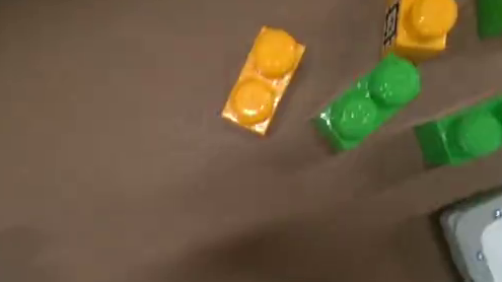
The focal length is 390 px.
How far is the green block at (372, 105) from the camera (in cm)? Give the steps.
True size ≈ 3.0 cm
Edge pixels: (355, 84), (385, 121)
Size in the image = √((385 − 355)² + (121 − 84)²) = 48 px
Depth = focal length × true size ÷ size in the image = 390 × 3.0 ÷ 48 = 24.4 cm
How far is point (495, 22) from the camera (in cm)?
26.0
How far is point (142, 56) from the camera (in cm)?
28.6
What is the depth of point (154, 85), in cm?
28.8
